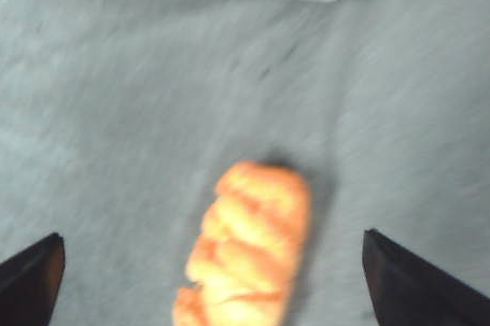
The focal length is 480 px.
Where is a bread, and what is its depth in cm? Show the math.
Location: (245, 260)
Edges: (193, 245), (297, 277)
Size in the image = √((297 - 193)² + (277 - 245)²) = 109 px
Physical size ≈ 5.9 cm
Depth = focal length × physical size / size in the image = 480 × 5.9 / 109 = 26.0 cm
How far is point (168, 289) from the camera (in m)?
0.305
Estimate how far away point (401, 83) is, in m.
0.298
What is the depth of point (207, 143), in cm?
32.9
